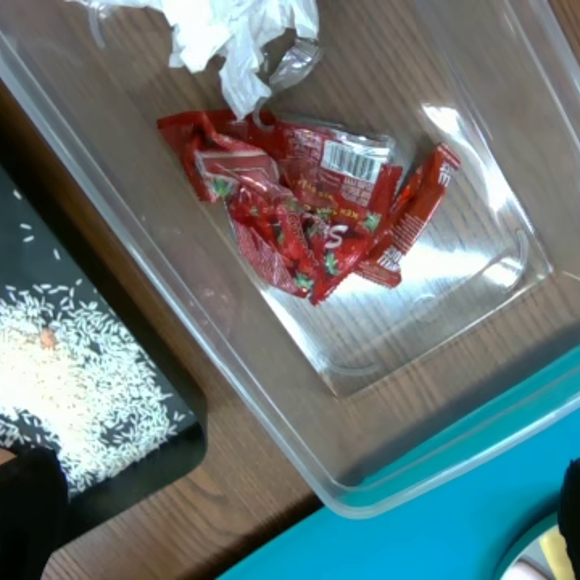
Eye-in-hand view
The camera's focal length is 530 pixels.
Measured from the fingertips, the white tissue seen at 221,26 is 21.4 cm away.
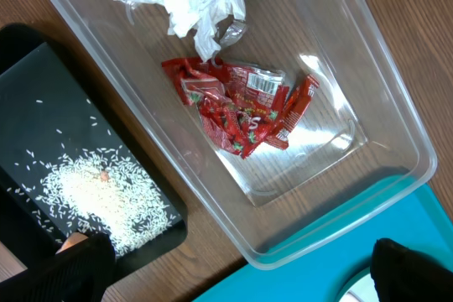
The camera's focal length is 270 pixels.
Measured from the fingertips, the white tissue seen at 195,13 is 21.3 cm away.
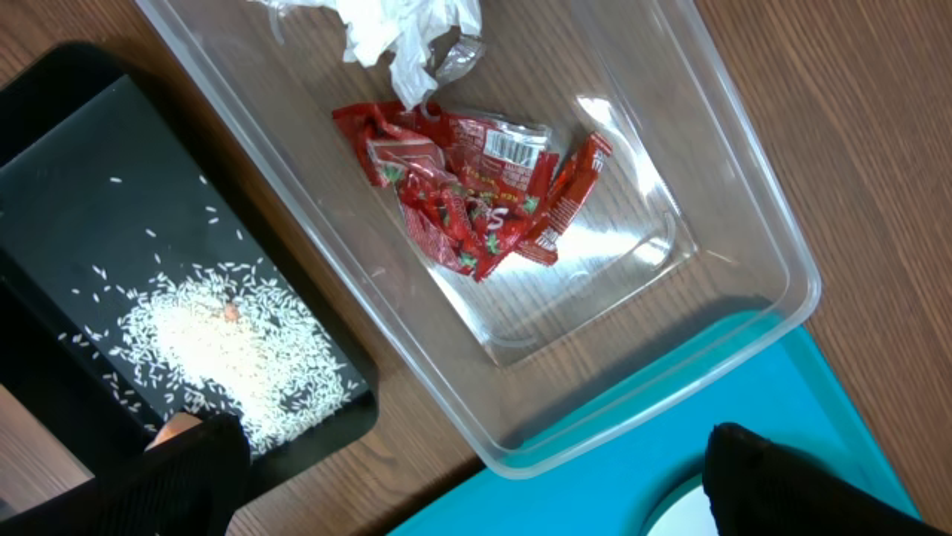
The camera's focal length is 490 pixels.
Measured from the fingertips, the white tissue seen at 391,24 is 21.3 cm away.
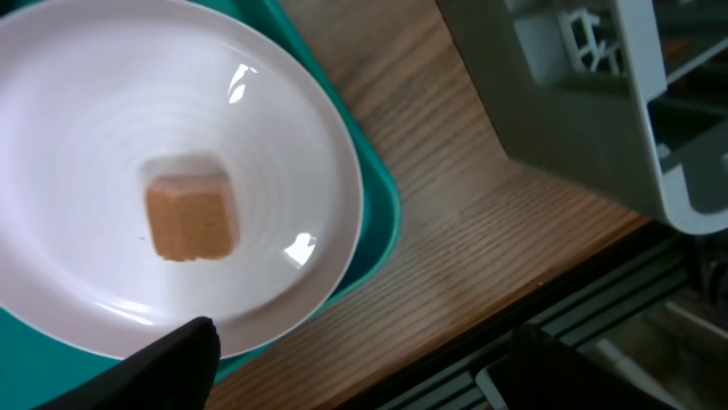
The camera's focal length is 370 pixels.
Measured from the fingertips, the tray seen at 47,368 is 23.2 cm away.
